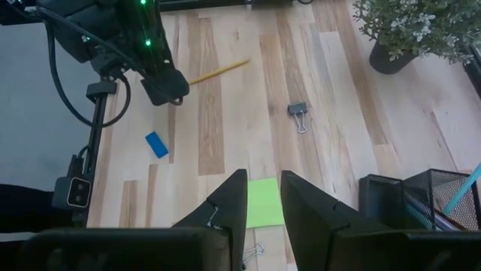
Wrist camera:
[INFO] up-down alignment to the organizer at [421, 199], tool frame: down 5.6 inches
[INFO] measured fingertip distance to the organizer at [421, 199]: 13.1 inches
